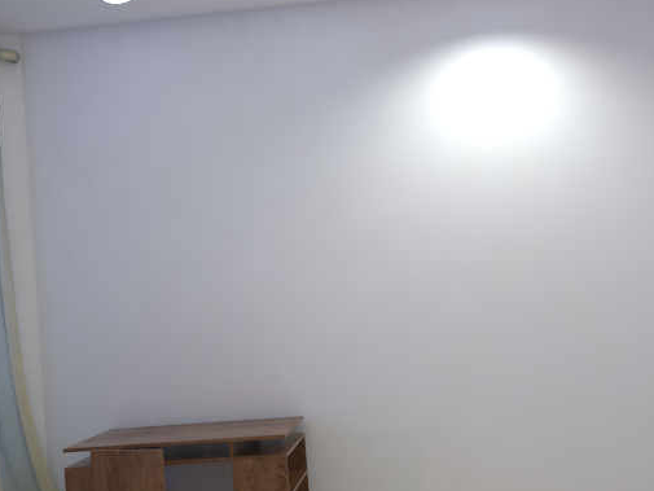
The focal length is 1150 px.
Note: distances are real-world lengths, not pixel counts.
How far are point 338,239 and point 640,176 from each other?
4.53ft

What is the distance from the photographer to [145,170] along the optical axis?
537cm

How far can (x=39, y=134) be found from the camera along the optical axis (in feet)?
17.8

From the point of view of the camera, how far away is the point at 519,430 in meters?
5.18

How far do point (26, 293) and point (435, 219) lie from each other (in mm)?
1943

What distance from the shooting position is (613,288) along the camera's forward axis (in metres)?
5.18

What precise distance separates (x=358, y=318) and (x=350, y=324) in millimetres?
46

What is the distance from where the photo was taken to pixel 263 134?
5334 millimetres

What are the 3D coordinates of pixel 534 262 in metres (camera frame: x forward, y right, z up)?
(5.21, 0.93, -0.08)

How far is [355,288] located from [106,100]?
147 cm

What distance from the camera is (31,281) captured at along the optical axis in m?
5.37

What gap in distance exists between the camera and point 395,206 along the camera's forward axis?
527cm

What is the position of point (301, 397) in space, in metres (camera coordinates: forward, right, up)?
(5.26, -0.12, -0.70)

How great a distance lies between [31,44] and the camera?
5.45 metres

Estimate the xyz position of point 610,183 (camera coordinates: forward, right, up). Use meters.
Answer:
(5.20, 1.27, 0.28)

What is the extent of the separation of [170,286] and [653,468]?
7.62 feet

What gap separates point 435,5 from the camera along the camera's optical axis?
5302 mm

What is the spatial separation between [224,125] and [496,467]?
2.00m
